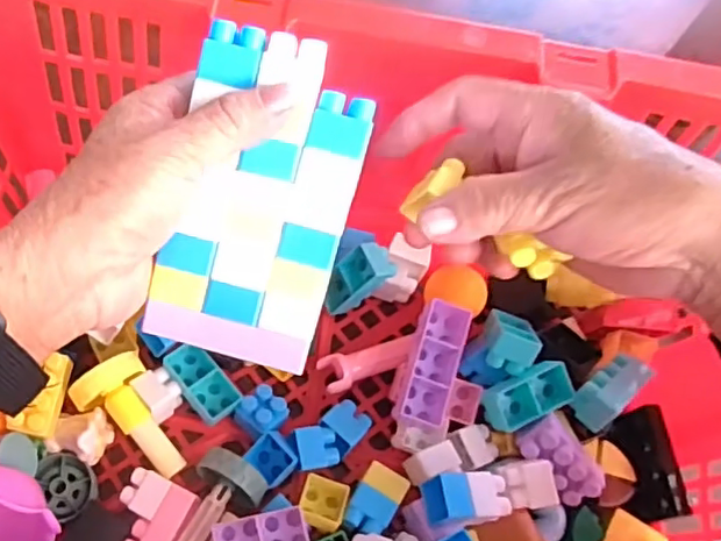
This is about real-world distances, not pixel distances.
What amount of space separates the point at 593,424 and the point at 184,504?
236 mm

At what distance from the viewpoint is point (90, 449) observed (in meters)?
0.34

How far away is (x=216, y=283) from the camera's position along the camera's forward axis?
0.27m

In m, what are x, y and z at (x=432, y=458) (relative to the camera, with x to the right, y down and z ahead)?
(0.037, 0.106, 0.379)

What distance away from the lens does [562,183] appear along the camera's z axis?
27.3 centimetres

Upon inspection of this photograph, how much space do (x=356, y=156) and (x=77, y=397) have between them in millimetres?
202

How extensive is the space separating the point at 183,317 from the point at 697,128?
10.41 inches

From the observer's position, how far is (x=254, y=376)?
1.335 feet

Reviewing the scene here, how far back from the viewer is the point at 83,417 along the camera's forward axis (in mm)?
347

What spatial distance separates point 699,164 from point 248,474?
0.780ft

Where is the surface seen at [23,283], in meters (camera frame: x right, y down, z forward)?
(-0.114, 0.004, 0.209)

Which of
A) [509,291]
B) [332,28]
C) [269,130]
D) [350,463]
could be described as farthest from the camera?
[509,291]

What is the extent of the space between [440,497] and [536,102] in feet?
0.63

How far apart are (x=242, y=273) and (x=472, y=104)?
11.9 centimetres

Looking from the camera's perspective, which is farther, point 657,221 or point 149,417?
point 149,417

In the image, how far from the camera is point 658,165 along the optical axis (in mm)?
268

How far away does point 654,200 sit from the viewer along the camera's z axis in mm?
266

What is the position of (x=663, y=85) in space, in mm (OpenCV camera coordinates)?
(133, -82, 360)

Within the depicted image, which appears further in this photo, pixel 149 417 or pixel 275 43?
pixel 149 417

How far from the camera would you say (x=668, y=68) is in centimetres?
36.1

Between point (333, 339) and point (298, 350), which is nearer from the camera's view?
point (298, 350)

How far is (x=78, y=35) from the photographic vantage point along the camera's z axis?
33.4 centimetres

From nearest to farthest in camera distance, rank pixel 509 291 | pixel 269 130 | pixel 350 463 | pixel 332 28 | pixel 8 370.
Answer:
pixel 8 370
pixel 269 130
pixel 332 28
pixel 350 463
pixel 509 291
